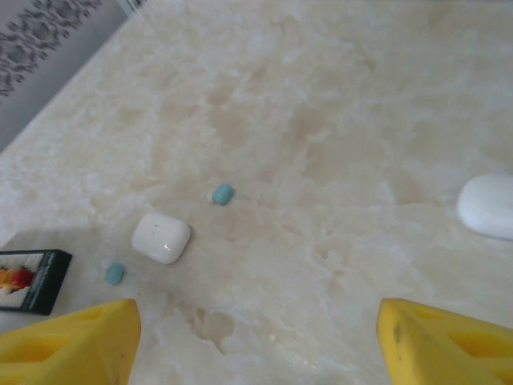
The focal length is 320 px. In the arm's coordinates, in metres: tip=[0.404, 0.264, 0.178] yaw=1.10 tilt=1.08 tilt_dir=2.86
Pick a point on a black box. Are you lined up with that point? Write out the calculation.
Black box: at (32, 279)
Going straight down, the gripper lands at: (335, 366)
Offset right in the picture: about -0.305 m
Offset up in the picture: about 0.093 m
Picture right, in the arm's axes = (cos(yaw), sin(yaw)) = (cos(1.10), sin(1.10)) = (0.454, 0.891)
Picture up, in the arm's axes = (-sin(yaw), cos(yaw)) = (-0.891, 0.454)
Move = offset right * picture right + offset up * picture up = -0.305 * (0.454, 0.891) + 0.093 * (-0.891, 0.454) = (-0.221, -0.230) m
Goal = tip + move = (0.404, 0.264) + (-0.221, -0.230) = (0.183, 0.034) m
Length of the move = sqrt((-0.221)^2 + (-0.230)^2) = 0.319 m
Lined up (within 0.02 m)? 0.319 >= 0.02, so no
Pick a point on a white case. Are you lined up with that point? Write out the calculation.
White case: at (161, 237)
Going straight down, the gripper lands at: (335, 366)
Offset right in the picture: about -0.143 m
Offset up in the picture: about 0.112 m
Picture right, in the arm's axes = (cos(yaw), sin(yaw)) = (cos(1.10), sin(1.10)) = (0.454, 0.891)
Picture up, in the arm's axes = (-sin(yaw), cos(yaw)) = (-0.891, 0.454)
Move = offset right * picture right + offset up * picture up = -0.143 * (0.454, 0.891) + 0.112 * (-0.891, 0.454) = (-0.165, -0.077) m
Goal = tip + move = (0.404, 0.264) + (-0.165, -0.077) = (0.239, 0.187) m
Length of the move = sqrt((-0.165)^2 + (-0.077)^2) = 0.182 m
Lined up (within 0.02 m)? 0.182 >= 0.02, so no
